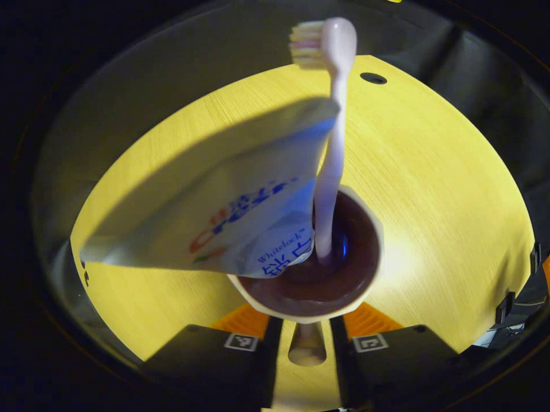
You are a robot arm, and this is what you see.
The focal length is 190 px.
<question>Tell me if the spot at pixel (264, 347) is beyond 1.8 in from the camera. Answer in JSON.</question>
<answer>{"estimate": true}</answer>
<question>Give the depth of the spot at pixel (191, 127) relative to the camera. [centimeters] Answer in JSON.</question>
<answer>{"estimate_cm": 25.7}</answer>
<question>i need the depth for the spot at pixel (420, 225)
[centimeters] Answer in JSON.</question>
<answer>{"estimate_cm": 16.8}</answer>
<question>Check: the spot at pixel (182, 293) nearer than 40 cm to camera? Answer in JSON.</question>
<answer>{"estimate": true}</answer>
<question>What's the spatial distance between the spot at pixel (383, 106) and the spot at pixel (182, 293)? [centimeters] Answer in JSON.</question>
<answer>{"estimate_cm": 43.2}</answer>
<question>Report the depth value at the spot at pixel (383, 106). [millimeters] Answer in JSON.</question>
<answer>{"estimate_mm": 219}</answer>
